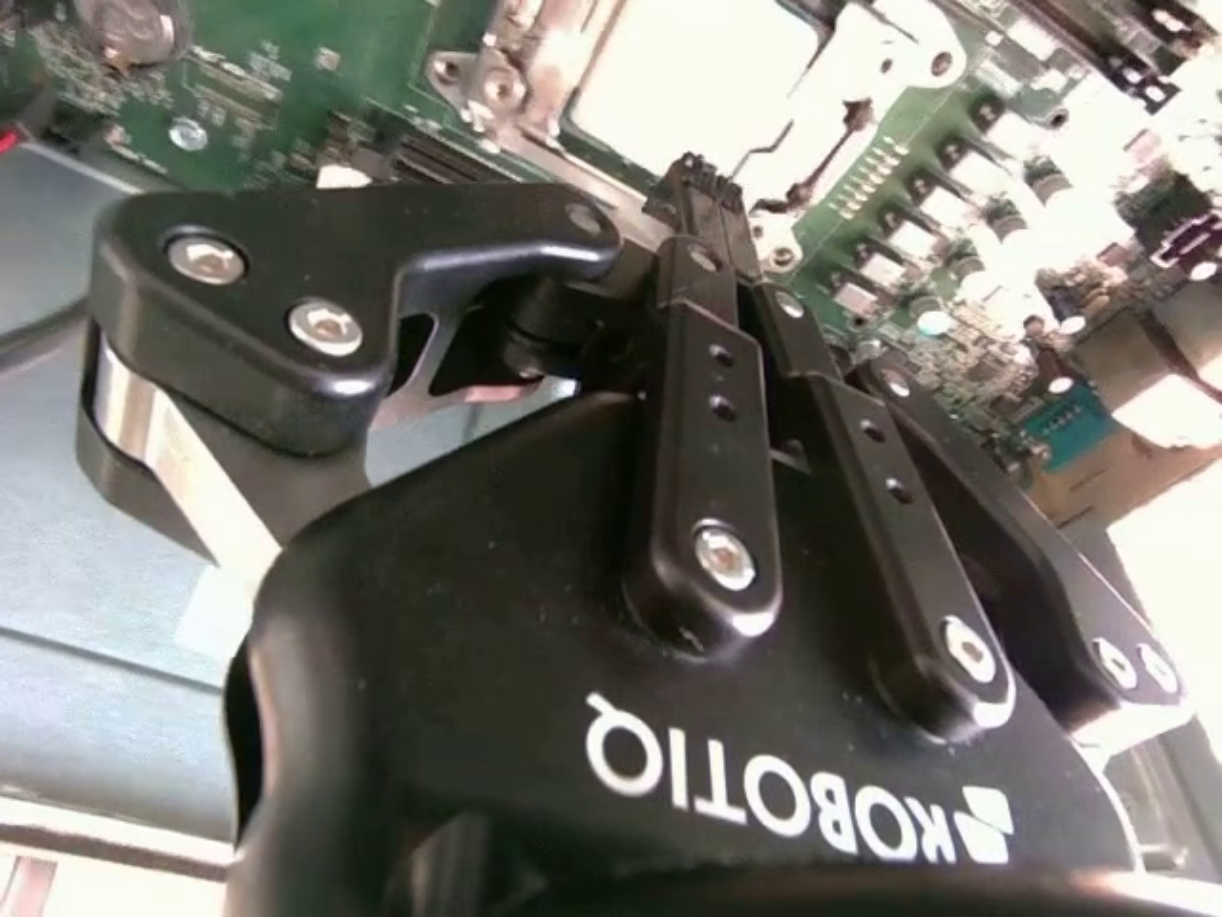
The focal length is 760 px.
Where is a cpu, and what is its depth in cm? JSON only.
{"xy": [688, 65], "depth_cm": 15.6}
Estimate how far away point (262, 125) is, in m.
0.16
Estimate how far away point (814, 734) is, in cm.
7.2
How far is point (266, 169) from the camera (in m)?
0.17
